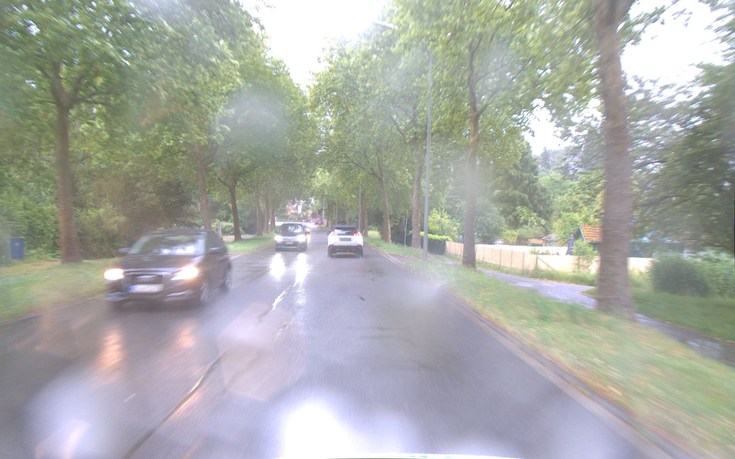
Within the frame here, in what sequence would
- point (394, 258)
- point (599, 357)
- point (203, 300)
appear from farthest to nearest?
point (394, 258)
point (203, 300)
point (599, 357)

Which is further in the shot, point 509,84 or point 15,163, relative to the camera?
point 15,163

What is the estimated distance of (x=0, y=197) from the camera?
1278 inches

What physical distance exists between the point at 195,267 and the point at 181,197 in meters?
51.9

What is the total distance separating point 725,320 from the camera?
19.1 m

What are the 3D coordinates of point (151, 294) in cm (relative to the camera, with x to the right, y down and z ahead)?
(-414, 122, 1153)

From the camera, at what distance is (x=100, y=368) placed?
1105 centimetres

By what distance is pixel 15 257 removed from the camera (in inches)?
1278

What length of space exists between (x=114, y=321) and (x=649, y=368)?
776cm

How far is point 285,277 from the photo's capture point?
734 inches

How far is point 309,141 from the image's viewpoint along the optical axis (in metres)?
50.4

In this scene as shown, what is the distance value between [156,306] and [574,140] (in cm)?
1599

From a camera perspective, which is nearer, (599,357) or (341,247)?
(599,357)

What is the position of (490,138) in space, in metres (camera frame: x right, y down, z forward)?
(7.08, -5.00, 37.24)

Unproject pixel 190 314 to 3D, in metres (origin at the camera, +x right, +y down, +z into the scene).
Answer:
(-3.14, 1.46, 10.61)

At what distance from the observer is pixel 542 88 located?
20442mm

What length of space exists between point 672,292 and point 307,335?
76.3 ft

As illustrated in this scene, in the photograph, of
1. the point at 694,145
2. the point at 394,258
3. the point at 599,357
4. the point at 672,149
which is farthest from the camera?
the point at 394,258

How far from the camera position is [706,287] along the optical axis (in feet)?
88.6

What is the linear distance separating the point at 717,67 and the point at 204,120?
18053 mm

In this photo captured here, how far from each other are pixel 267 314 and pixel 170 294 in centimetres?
236

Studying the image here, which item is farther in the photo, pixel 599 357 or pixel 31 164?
pixel 31 164

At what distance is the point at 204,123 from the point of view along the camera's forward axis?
24880 millimetres
